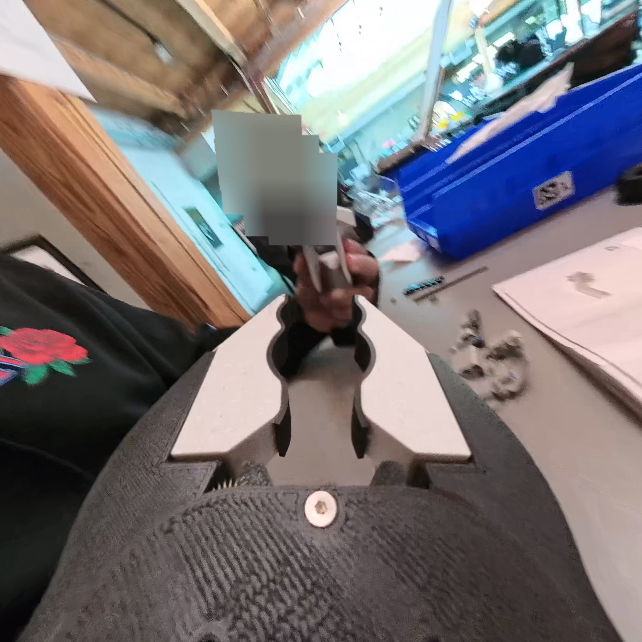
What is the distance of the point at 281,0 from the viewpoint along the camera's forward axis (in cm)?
370.7

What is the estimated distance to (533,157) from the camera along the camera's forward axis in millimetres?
318

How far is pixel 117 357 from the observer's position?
31.0 cm

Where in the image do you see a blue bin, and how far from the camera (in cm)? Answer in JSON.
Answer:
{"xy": [504, 194], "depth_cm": 34.0}

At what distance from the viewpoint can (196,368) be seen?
0.281ft

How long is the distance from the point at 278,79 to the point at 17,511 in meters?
6.053

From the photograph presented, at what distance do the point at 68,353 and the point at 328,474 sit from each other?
0.908 ft

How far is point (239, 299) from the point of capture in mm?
4503

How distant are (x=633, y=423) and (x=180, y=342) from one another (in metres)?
0.462

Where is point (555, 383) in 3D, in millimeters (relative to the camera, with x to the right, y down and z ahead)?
(154, 41, 177)

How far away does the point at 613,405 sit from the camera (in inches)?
5.93

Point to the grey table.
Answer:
(555, 479)

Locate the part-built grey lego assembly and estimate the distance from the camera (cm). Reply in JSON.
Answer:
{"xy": [486, 357], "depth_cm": 21.3}

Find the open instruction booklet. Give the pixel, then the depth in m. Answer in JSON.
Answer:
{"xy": [573, 312], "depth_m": 0.210}

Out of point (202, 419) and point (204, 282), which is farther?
point (204, 282)

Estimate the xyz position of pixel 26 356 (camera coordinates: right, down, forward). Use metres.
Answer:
(-0.261, 0.031, 0.239)

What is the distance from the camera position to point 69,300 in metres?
0.309

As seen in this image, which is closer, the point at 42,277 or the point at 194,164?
the point at 42,277

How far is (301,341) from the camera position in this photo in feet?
1.200

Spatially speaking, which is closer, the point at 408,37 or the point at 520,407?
the point at 520,407

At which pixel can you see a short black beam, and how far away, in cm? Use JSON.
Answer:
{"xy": [422, 286], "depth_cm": 38.1}

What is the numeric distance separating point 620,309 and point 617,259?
0.074 metres

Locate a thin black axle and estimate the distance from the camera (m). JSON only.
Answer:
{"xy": [451, 283], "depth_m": 0.349}
